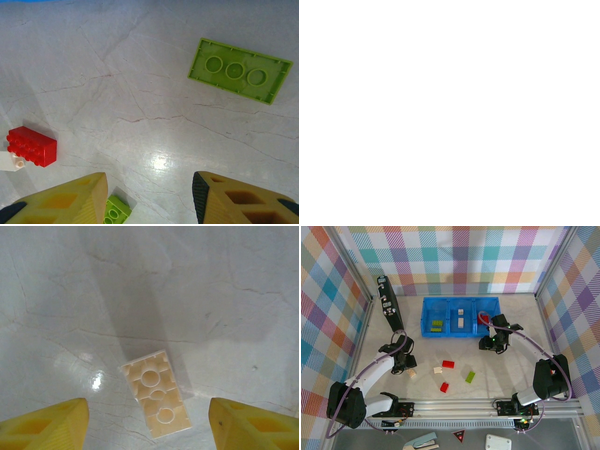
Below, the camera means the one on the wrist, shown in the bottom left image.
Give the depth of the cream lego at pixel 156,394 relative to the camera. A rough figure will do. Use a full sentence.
The camera is separated from the cream lego at pixel 156,394 by 0.13 meters.
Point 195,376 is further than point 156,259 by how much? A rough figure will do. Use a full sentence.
Depth-wise, point 195,376 exceeds point 156,259 by 0.02 meters.
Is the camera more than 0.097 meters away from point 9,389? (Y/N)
Y.
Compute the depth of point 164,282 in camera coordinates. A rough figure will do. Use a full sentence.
From where the picture was taken, point 164,282 is about 0.13 meters away.
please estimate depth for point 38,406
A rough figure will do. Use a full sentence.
The z-distance from the camera to point 38,406 is 0.15 meters.
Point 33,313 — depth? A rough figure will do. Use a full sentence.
The photo places point 33,313 at a depth of 0.14 meters.
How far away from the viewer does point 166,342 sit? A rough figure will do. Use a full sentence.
The distance between the lens and point 166,342 is 0.14 meters.
